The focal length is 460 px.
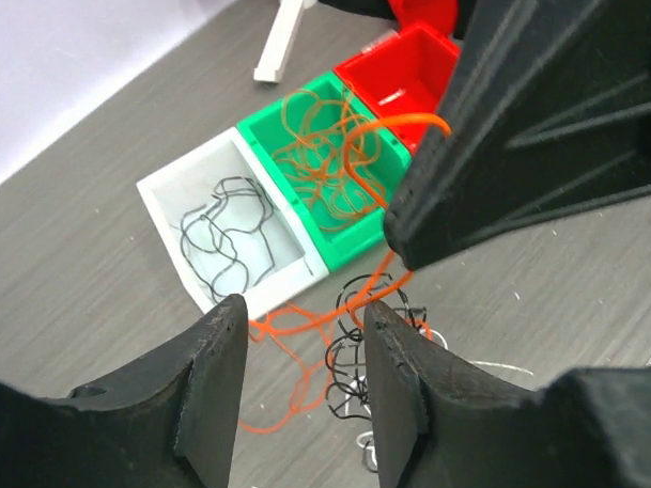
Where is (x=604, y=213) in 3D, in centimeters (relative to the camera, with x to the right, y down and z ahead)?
(27.7, -3.1, 46.6)

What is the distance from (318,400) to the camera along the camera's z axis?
0.425 m

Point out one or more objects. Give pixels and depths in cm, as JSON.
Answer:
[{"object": "red bin", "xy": [414, 54], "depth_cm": 54.0}, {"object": "white bin", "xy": [285, 295], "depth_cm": 44.2}, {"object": "green bin", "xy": [344, 247], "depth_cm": 44.8}]

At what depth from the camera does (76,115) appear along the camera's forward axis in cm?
64.8

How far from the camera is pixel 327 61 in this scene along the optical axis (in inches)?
24.47

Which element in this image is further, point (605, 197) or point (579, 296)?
point (579, 296)

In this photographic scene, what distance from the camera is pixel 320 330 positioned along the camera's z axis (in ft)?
1.494

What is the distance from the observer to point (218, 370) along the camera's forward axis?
100 millimetres

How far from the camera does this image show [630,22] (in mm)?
103

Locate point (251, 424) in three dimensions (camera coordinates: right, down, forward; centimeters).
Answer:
(-6.9, 16.8, 42.4)

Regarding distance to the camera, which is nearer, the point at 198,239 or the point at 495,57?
the point at 495,57

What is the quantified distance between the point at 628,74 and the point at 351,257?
0.348 meters

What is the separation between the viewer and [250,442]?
0.417 meters

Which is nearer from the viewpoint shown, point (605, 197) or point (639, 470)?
point (639, 470)

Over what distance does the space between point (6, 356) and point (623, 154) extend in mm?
589

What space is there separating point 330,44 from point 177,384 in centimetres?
63.4

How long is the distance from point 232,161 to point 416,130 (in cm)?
21.5

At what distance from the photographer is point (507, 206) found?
0.118m
